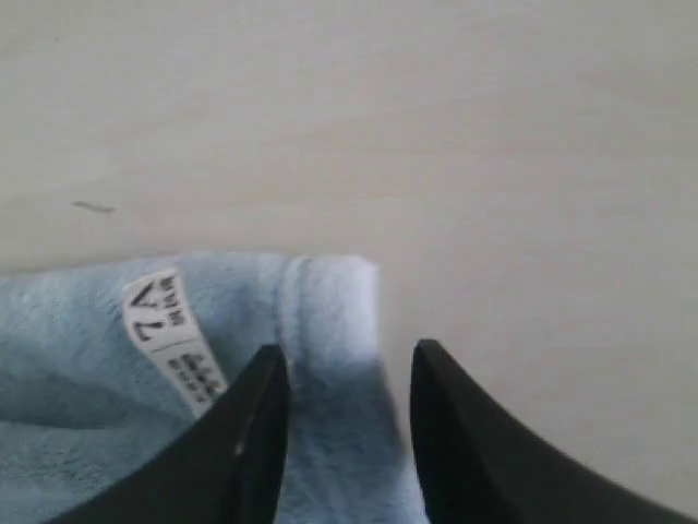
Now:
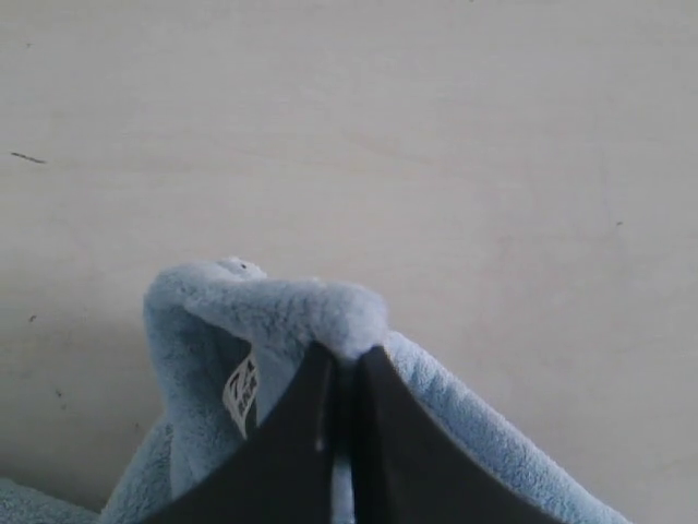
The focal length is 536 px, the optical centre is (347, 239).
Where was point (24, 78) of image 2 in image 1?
[69, 81]
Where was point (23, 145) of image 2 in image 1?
[83, 185]
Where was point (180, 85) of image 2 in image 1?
[271, 48]
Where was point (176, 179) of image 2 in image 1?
[284, 218]
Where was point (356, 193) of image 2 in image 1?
[633, 220]
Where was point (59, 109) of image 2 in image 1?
[116, 123]
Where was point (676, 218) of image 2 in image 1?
out of view
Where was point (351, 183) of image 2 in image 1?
[620, 198]
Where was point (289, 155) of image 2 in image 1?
[476, 151]
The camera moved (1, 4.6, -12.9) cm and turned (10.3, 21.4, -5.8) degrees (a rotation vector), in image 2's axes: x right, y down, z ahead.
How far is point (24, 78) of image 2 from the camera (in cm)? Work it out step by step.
In image 1: (69, 81)
Lens distortion: small
With the camera's turn undone = (69, 81) rotated by (-10.3, -21.4, 5.8) degrees = (-218, 103)
Shift in x = -218 - 24 = -242 px
Pixels from centre = -218 - 347 = -565 px
Depth = (focal length * move right - pixels from centre * move ahead) / shift = (536 * 1 - (-565) * (-12.9)) / (-242) = (536 - 7288.5) / (-242) = -6752.5 / (-242) = 27.9 cm
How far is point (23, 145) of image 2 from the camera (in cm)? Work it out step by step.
In image 1: (83, 185)
Lens distortion: small
With the camera's turn undone = (83, 185) rotated by (-10.3, -21.4, 5.8) degrees = (-231, 234)
Shift in x = -231 - 23 = -254 px
Pixels from centre = -231 - 347 = -578 px
Depth = (focal length * move right - pixels from centre * move ahead) / shift = (536 * 1 - (-578) * (-12.9)) / (-254) = (536 - 7456.2) / (-254) = -6920.2 / (-254) = 27.2 cm
